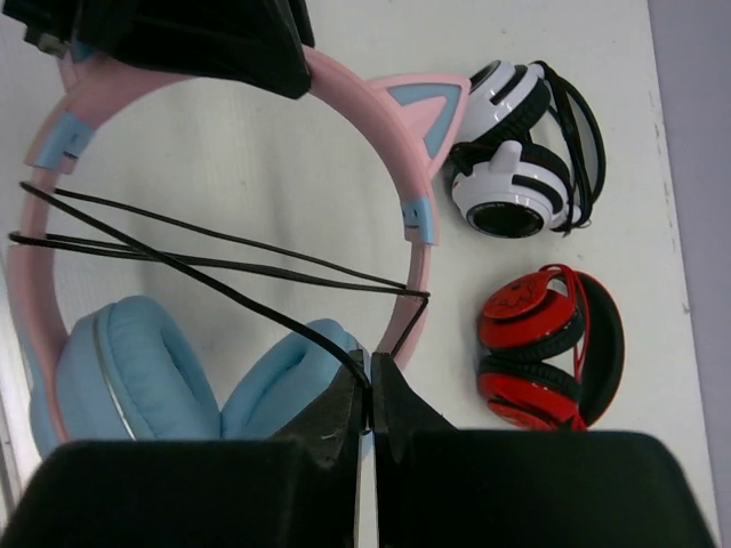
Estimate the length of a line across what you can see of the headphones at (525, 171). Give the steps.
True size: about 13.9 cm
Edges: (525, 65), (525, 235)
Apparent size = 235 - 65 = 170 px
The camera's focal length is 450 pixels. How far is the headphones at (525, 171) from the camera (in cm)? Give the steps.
Depth = focal length * true size / apparent size = 450 * 13.9 / 170 = 36.8 cm
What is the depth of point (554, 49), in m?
0.487
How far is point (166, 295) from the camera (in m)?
0.328
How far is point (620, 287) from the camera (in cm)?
52.2
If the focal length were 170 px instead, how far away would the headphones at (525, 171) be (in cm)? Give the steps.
Depth = focal length * true size / apparent size = 170 * 13.9 / 170 = 13.9 cm
